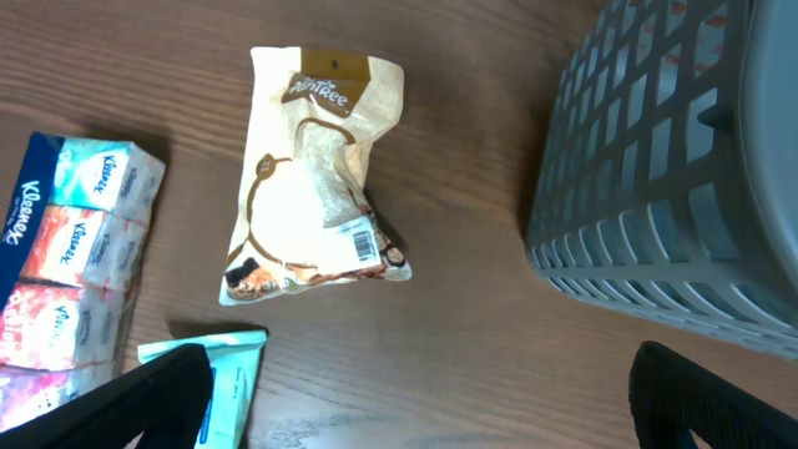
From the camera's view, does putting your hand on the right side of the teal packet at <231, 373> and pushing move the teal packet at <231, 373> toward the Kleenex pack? yes
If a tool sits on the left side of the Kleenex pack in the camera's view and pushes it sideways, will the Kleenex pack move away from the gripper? no
